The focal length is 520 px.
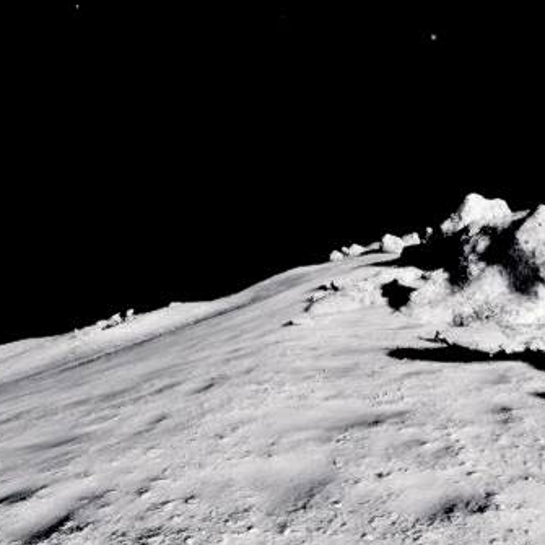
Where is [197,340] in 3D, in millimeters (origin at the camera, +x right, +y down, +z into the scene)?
(-2133, 1887, 14168)

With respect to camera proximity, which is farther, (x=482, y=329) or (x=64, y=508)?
(x=482, y=329)

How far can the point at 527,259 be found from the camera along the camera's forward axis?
1211 cm

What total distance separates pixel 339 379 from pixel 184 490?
12.8 feet

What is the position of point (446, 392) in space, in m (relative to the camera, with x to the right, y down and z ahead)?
(2.08, 1.50, 7.08)

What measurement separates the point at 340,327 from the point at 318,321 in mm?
657

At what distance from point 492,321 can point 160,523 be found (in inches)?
356

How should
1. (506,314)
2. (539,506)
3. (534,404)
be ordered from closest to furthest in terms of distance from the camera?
(539,506) → (534,404) → (506,314)

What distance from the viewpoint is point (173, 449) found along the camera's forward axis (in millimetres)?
5793

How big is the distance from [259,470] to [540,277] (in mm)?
8754

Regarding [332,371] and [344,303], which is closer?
[332,371]

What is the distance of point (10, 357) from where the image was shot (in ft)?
163

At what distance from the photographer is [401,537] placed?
12.7 ft

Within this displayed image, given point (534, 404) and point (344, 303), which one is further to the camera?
point (344, 303)

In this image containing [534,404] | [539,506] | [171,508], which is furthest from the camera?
[534,404]

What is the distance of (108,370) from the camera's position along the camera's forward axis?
506 inches

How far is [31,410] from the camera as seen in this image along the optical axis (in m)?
9.74

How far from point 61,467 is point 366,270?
16.2 metres

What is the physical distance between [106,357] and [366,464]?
1499 cm

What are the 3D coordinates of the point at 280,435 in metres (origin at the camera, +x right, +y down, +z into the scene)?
(0.03, 1.79, 5.93)

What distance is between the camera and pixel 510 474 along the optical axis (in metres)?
4.68

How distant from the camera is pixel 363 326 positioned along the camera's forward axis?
41.0ft

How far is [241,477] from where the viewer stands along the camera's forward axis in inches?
196
